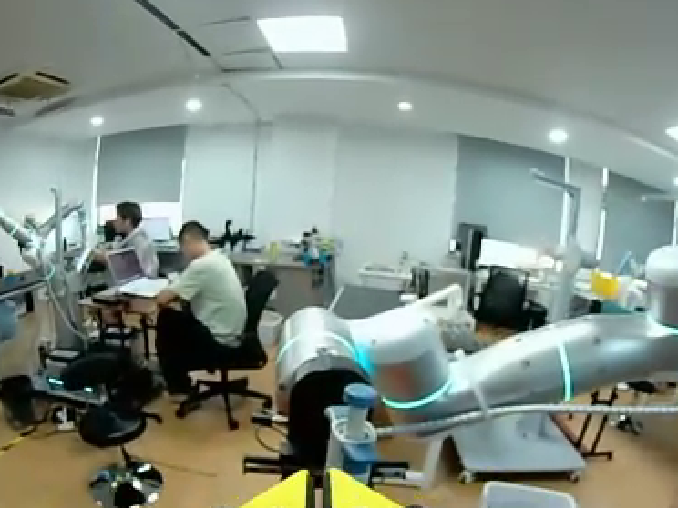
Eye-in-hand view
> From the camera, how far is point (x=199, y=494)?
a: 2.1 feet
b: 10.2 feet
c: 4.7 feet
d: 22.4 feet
c: 4.7 feet
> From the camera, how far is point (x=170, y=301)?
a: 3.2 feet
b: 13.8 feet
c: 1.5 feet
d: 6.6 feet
d: 6.6 feet
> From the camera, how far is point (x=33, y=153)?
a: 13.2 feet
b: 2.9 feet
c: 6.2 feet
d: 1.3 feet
a: 13.2 feet
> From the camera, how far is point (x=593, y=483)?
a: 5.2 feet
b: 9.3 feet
a: 5.2 feet
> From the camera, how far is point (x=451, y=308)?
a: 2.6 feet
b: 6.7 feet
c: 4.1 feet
b: 6.7 feet
